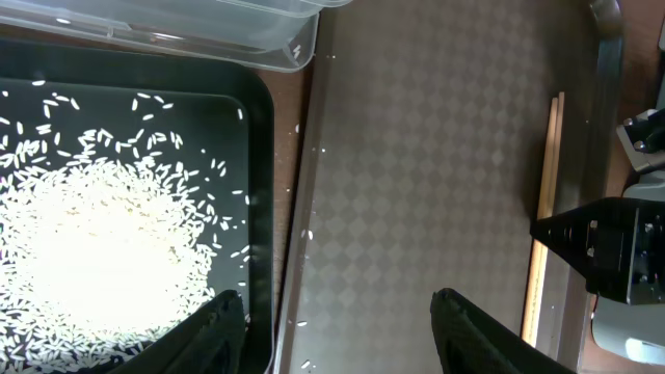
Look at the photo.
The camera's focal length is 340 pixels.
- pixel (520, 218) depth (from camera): 30.7 cm
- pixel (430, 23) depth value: 26.6 cm
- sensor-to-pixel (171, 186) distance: 20.8 cm
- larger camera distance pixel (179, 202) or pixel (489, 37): Pixel (489, 37)
